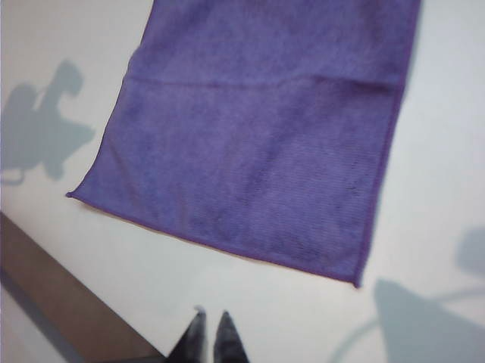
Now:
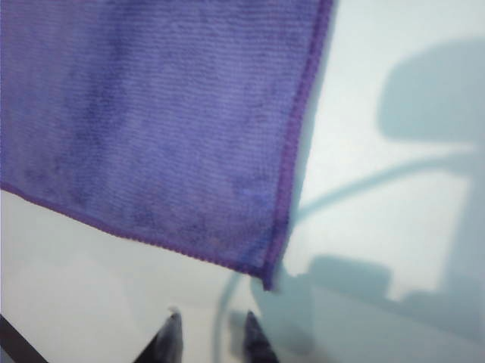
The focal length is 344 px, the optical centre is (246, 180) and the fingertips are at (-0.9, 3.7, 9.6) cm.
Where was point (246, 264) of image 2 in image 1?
[343, 274]
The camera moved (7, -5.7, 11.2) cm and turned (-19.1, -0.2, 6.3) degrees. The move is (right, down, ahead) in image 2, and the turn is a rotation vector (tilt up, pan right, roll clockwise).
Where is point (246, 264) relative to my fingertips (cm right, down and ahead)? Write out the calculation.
Match in image 1: (343, 274)
Lens distortion: small
Corrected for the turn = (343, 274) rotated by (19.1, 0.2, -6.3) degrees = (345, 146)
Parallax in y = 146 − 264 = -118 px
Pixels from centre = 146 − 180 = -34 px
Depth = (focal length × move down − pixels from centre × move ahead) ÷ parallax = (344 × (-5.7) − (-34) × 11.2) ÷ (-118) = (-1960.8 − (-380.8)) ÷ (-118) = -1580 ÷ (-118) = 13.4 cm
Right of the camera = (x − centre x) × depth ÷ focal length = (246 − 246) × 13.4 ÷ 344 = 0.0 cm
Down from the camera = (y − centre y) × depth ÷ focal length = (264 − 180) × 13.4 ÷ 344 = 3.3 cm
Offset = (right, down, depth) − fingertips = (0.0, 3.3, 13.4) − (-0.9, 3.7, 9.6) = (0.9, -0.4, 3.8) cm
Is that point where the fingertips would close? no
